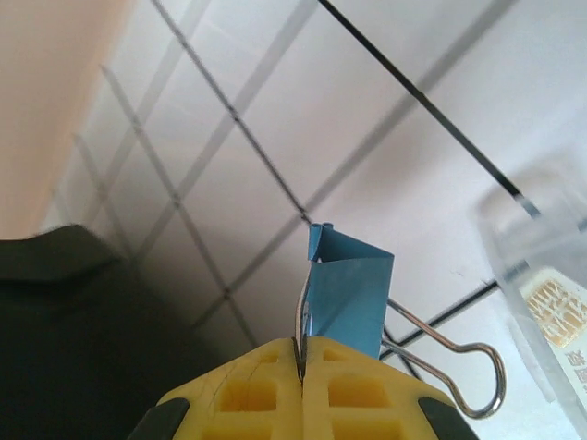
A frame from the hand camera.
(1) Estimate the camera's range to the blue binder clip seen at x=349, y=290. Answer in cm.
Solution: About 11.2 cm.
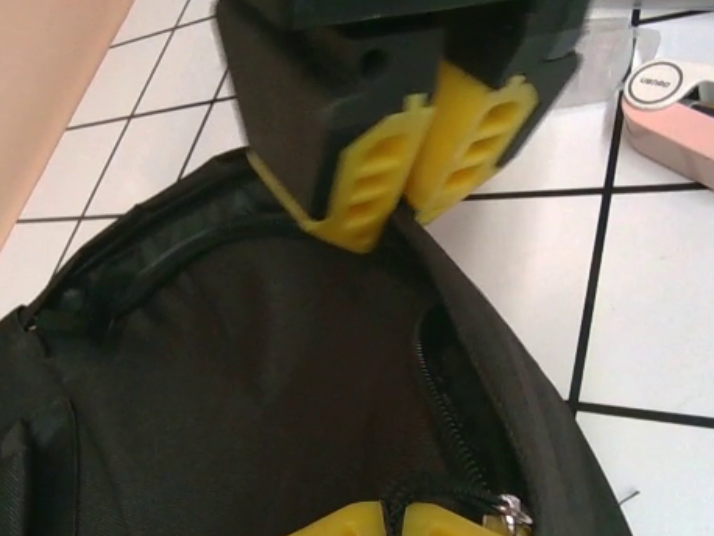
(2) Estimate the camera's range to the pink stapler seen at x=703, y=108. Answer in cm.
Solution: About 25.2 cm.
